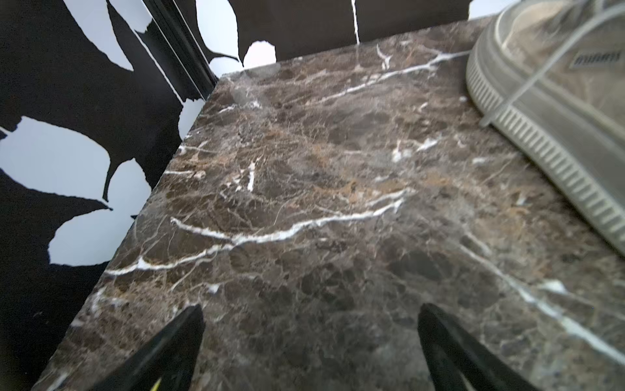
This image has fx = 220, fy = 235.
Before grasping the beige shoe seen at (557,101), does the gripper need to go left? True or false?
false
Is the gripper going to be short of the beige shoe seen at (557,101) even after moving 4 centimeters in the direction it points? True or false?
true
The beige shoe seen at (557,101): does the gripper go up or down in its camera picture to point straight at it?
Go up to aim at the beige shoe seen at (557,101).
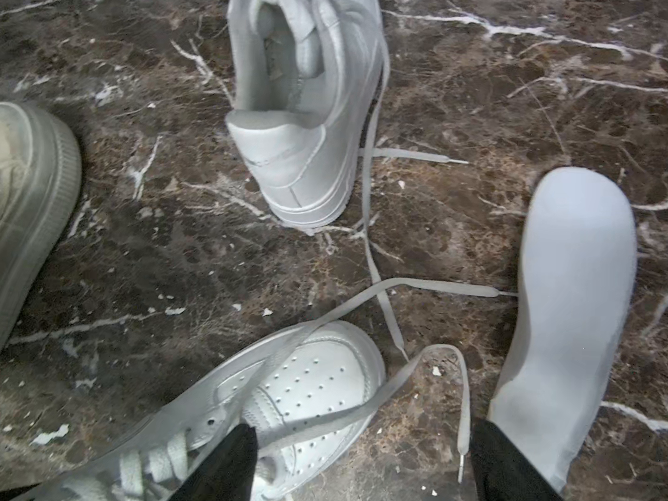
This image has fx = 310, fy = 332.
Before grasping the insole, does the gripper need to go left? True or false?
false
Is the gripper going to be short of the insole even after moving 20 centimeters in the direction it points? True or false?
false
